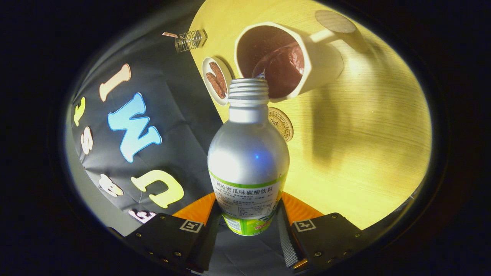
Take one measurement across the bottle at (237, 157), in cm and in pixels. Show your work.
Real size ≈ 5.9 cm
Edges: (207, 164), (287, 148)
Size in the image = sqrt((287 - 207)^2 + (164 - 148)^2) = 82 px
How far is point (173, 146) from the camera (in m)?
0.600
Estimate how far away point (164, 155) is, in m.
0.584
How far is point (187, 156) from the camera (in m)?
0.638
